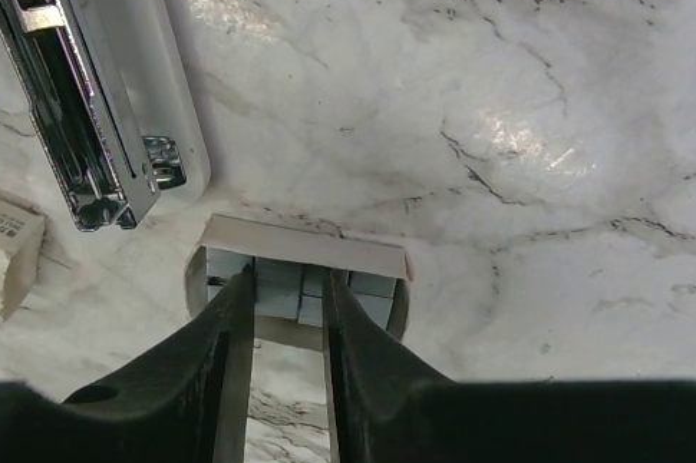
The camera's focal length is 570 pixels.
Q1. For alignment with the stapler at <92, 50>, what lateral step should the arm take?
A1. Left: 36 mm.

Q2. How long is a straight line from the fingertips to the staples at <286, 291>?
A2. Approx. 5 mm.

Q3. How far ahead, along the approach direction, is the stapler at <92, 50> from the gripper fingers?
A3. Approx. 12 mm.

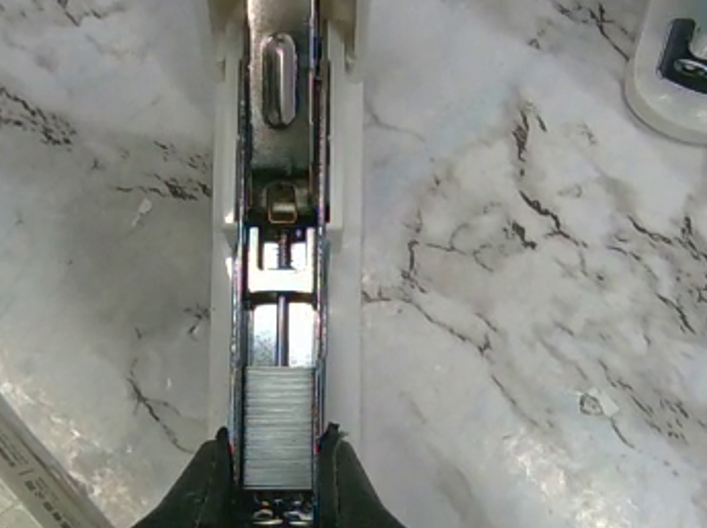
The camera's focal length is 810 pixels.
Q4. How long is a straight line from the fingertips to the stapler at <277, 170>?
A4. Approx. 53 mm.

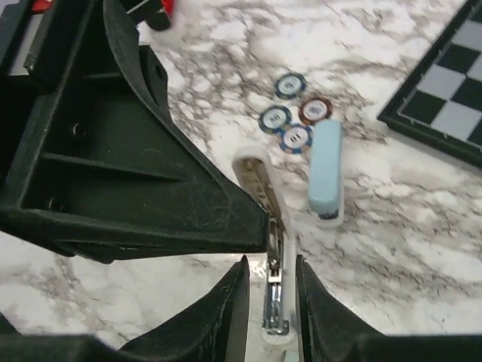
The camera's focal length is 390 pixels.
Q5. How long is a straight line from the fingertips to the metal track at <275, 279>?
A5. Approx. 194 mm.

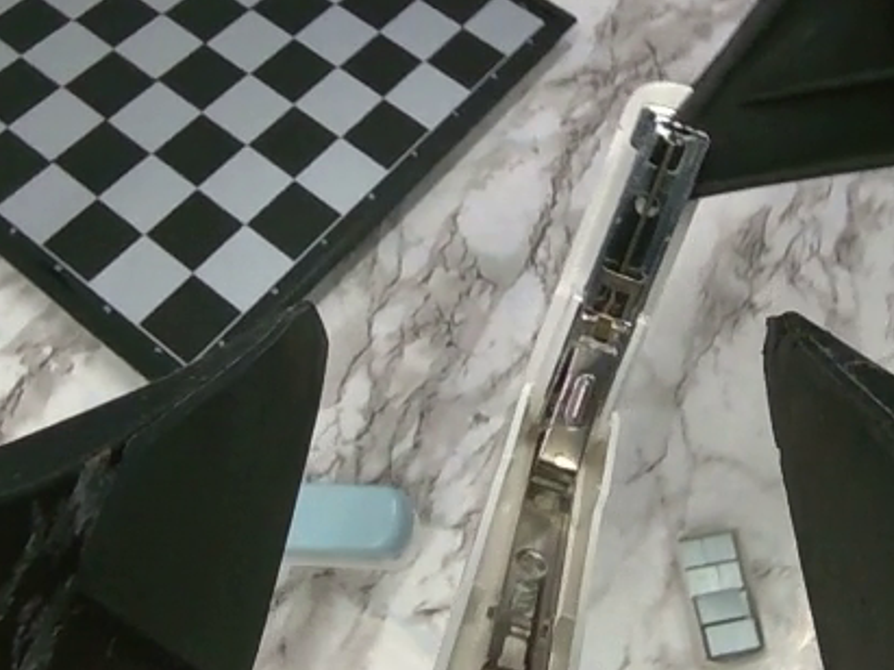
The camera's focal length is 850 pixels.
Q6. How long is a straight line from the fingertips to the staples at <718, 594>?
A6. Approx. 289 mm.

